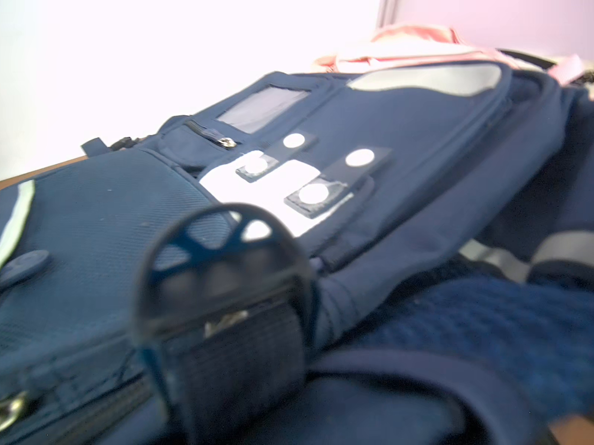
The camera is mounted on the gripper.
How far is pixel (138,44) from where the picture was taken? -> The estimated depth of pixel (138,44) from the camera is 14.0 inches.
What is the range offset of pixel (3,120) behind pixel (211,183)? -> From the camera, pixel (3,120) is more distant than pixel (211,183) by 6.2 inches.
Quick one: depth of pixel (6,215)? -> The camera depth at pixel (6,215) is 5.4 inches.
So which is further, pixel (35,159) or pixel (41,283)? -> Comparing pixel (41,283) and pixel (35,159), the more distant object is pixel (35,159).
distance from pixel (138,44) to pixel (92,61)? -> Pixel (138,44) and pixel (92,61) are 2.7 inches apart.
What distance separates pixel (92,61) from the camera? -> Pixel (92,61) is at a depth of 13.2 inches.
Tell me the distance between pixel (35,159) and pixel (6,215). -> Taking depth into account, pixel (35,159) and pixel (6,215) are 12.4 inches apart.
